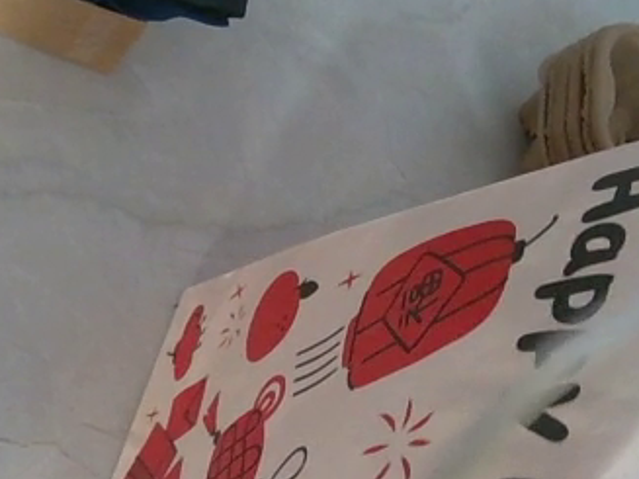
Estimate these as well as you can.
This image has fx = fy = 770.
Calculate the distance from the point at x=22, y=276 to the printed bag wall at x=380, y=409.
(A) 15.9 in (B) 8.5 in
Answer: B
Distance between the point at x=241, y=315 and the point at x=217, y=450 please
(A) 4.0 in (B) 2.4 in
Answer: B
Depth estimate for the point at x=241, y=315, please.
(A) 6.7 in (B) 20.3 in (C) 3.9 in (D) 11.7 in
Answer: D
